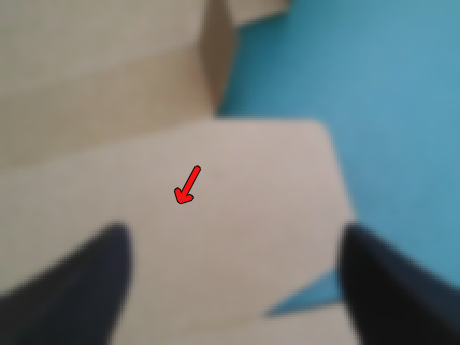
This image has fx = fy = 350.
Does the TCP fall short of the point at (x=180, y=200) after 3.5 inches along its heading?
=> Yes.
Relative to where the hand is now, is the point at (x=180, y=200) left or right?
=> Left.
